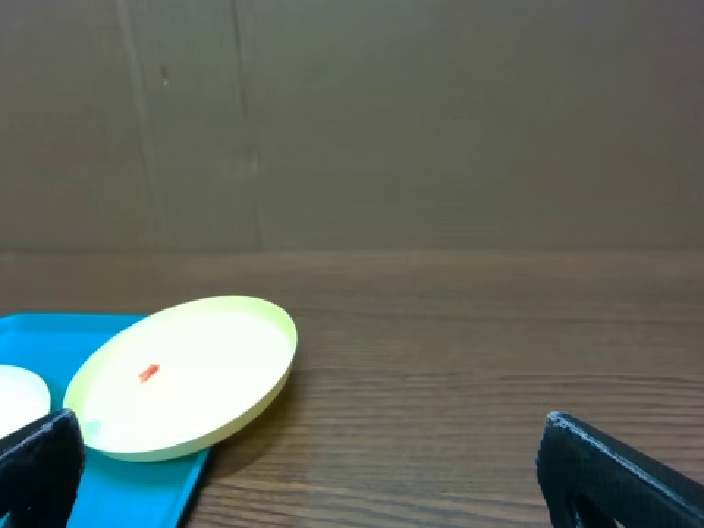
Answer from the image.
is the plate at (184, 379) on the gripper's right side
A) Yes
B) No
B)
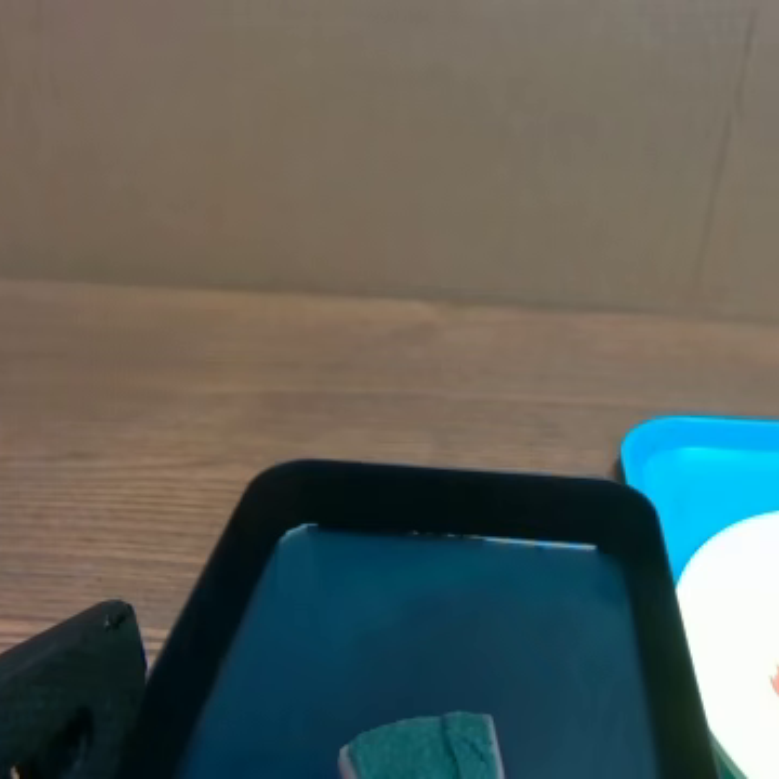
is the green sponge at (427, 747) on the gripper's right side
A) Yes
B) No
B)
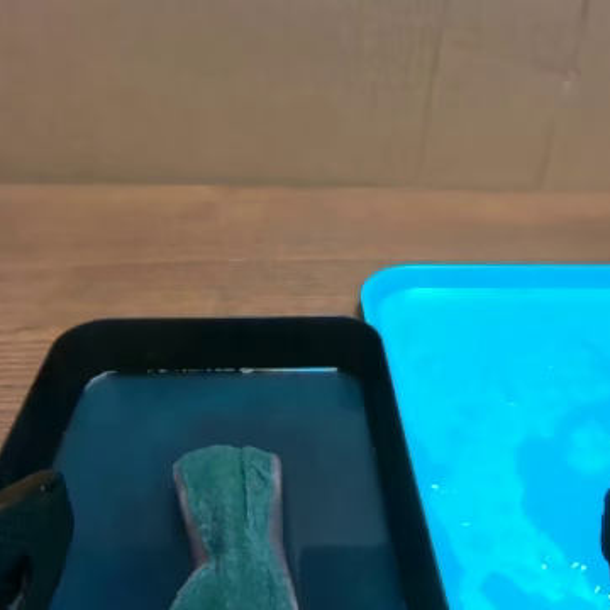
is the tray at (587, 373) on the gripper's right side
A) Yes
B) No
A)
